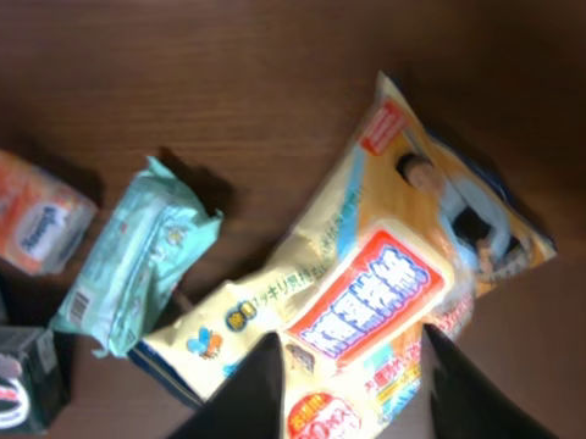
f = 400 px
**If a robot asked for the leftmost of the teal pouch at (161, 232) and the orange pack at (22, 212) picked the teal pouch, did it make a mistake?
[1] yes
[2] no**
1

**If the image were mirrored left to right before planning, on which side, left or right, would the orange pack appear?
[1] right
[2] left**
1

